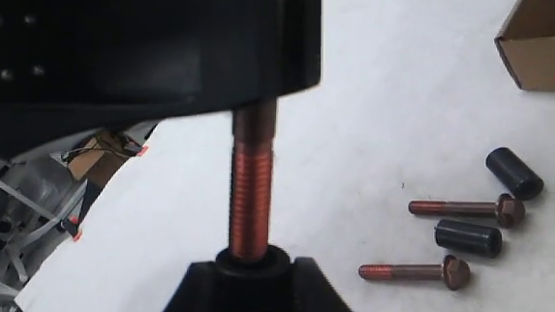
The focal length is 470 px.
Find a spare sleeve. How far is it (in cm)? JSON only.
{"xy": [515, 173], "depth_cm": 30.2}
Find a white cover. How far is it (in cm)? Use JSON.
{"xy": [400, 94], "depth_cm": 44.0}
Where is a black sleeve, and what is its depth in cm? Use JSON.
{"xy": [250, 272], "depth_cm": 10.3}
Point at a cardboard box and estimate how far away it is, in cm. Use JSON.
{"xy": [531, 30], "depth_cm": 33.6}
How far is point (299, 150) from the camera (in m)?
0.48
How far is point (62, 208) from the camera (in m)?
2.71
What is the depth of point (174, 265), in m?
0.49
